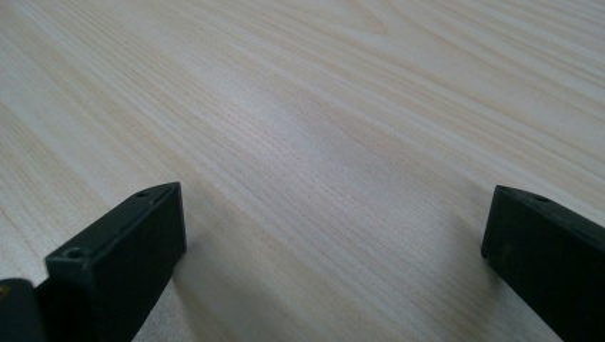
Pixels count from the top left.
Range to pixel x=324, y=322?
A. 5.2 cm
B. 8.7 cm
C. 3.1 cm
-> B
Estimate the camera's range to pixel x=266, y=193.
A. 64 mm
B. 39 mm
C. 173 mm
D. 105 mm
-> D
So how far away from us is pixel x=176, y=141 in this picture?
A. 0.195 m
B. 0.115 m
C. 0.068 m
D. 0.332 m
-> B
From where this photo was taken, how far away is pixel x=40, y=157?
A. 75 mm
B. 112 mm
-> B
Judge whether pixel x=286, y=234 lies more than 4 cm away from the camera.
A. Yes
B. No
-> A
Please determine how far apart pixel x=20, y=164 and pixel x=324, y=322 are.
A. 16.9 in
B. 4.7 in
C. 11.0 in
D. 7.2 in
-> B
